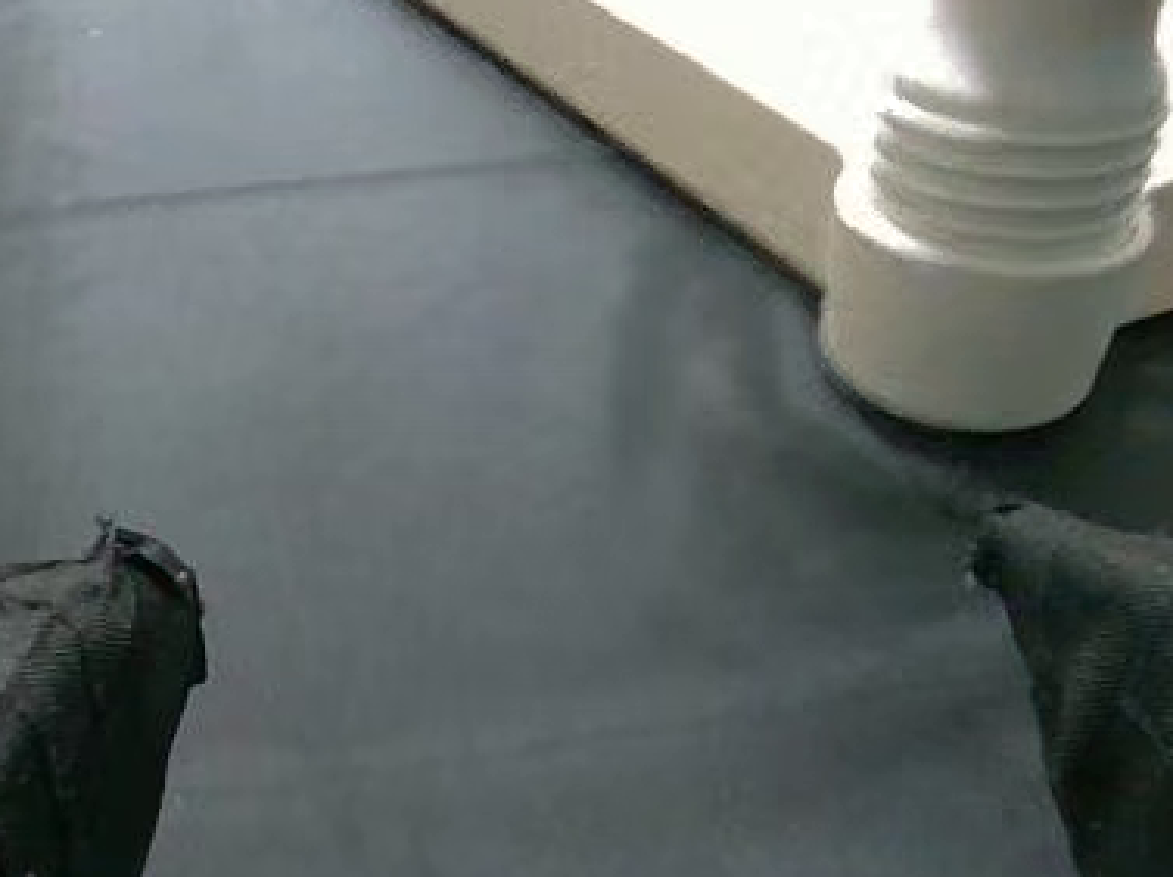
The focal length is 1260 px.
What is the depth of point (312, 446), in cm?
23.7
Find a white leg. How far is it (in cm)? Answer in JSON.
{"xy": [990, 234], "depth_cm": 21.2}
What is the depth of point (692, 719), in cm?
18.1
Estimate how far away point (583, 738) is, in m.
0.178
